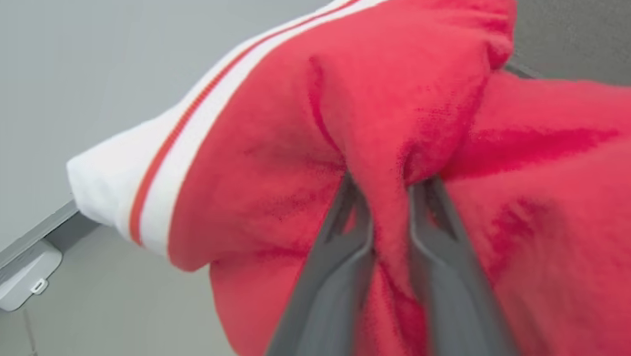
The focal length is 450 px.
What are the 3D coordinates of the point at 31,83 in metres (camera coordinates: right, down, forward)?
(-0.299, -0.103, 0.523)

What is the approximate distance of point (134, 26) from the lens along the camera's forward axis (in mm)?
545

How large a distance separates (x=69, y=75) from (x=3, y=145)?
105 millimetres

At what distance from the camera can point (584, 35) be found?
378mm

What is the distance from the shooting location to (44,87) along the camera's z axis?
534 millimetres

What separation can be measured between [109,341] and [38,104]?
29.2cm

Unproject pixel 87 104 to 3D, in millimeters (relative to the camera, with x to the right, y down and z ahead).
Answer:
(-264, -89, 572)

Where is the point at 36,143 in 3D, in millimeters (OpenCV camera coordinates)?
(-315, -41, 567)

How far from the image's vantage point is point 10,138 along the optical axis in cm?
54.7

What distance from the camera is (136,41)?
558 mm

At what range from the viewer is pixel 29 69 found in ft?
1.69

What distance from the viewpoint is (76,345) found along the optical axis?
0.61 metres

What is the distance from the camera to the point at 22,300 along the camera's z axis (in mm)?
668

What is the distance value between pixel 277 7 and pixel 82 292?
1.517 ft

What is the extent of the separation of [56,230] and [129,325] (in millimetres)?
219

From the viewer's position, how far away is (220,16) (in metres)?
0.60
